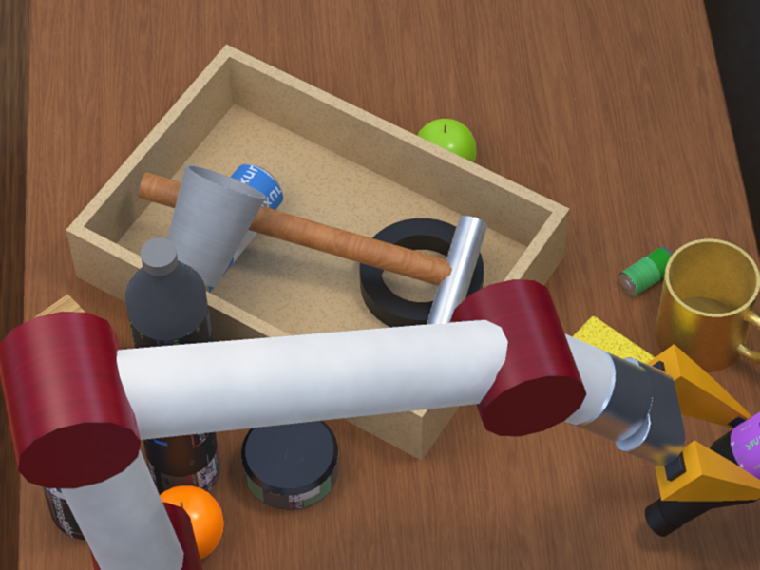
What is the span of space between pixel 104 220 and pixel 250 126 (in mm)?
201

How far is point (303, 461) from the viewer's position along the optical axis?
1853 millimetres

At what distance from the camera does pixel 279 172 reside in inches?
81.57

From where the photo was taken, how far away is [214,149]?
208.9 cm

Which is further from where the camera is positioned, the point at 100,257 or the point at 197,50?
the point at 197,50

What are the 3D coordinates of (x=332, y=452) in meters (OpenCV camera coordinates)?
(-0.042, 0.146, 1.858)

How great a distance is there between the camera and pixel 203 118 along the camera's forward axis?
6.800 ft

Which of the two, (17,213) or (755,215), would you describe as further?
(17,213)

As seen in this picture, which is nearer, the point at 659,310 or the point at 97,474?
the point at 97,474

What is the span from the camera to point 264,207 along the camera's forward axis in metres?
1.953

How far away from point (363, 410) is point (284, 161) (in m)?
0.596

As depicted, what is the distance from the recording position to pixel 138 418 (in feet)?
4.674

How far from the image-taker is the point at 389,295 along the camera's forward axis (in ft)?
6.430

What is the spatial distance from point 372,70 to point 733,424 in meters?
0.582

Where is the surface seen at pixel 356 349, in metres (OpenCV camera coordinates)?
(-0.017, 0.046, 1.516)

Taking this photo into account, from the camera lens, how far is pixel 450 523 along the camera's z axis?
6.091 ft

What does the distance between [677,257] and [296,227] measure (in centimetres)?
34.5
